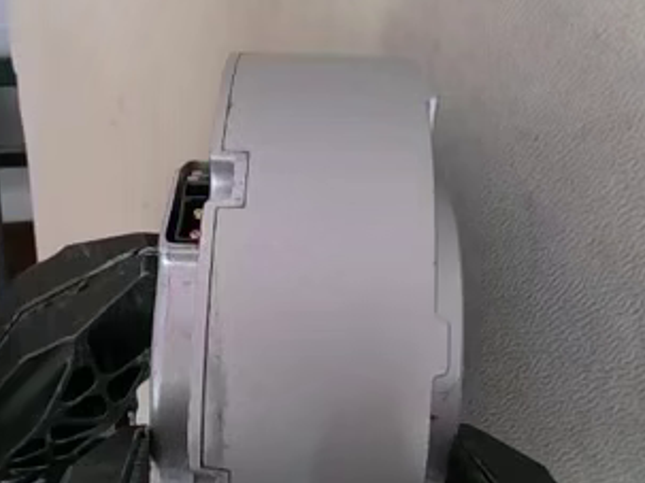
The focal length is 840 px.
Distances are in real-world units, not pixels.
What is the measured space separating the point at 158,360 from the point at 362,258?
25 millimetres

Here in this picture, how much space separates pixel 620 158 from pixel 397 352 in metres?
0.046

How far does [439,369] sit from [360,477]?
0.014 meters

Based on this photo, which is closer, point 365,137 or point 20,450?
point 365,137

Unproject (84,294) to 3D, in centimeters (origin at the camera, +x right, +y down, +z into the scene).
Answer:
(-4.0, 0.9, 13.7)

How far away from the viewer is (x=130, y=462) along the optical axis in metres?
0.080

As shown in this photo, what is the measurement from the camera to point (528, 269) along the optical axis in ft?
0.426

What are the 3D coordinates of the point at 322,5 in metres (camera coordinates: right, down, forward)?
(-0.001, -0.050, 0.187)

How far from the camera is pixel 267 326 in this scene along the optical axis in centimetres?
8.8

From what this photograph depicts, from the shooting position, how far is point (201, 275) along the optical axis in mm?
89

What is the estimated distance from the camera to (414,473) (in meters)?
0.085

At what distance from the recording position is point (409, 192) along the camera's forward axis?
0.093 m

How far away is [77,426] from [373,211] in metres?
0.094

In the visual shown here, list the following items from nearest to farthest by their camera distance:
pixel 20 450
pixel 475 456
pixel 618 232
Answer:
pixel 475 456
pixel 618 232
pixel 20 450

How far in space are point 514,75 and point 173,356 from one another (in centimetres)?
7.1

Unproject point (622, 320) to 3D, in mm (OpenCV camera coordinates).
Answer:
(38, 10, 114)

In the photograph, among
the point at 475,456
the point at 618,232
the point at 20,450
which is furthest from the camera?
the point at 20,450

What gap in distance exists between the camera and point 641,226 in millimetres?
112

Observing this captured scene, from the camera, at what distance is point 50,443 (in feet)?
0.521

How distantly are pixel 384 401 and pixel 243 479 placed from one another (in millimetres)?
17

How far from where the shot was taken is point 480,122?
0.140 meters

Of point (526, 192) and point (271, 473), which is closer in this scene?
point (271, 473)

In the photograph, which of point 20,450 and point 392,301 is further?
point 20,450
